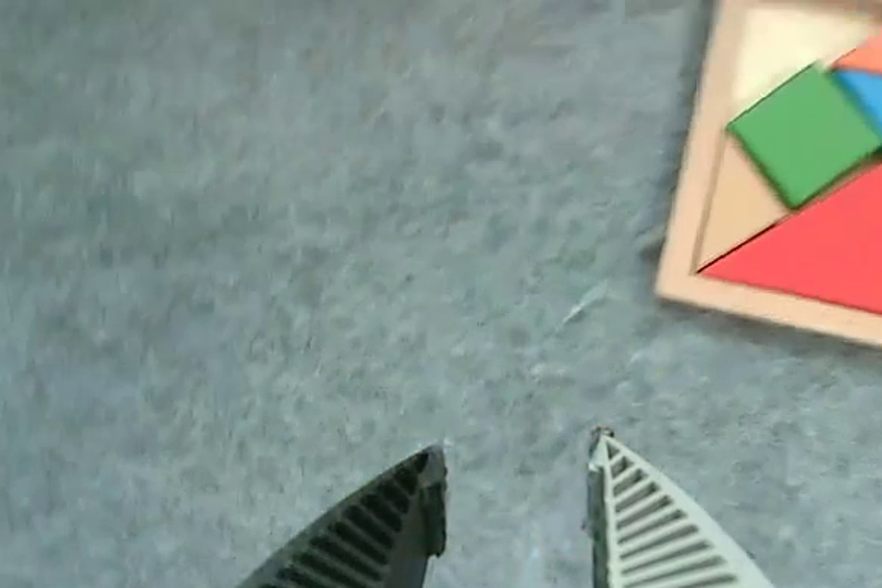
To grasp the green square, what opening width is needed? Answer in centimetres. Roughly is fine.
Answer:
Roughly 3 cm
For this image, determine the depth of the brown triangle at 744,205. Answer in centimetres. Roughly is fine.
Answer:
Roughly 23 cm
Estimate the distance between the camera and the green square. Answer in centimetres. Roughly is fine.
Answer:
Roughly 23 cm
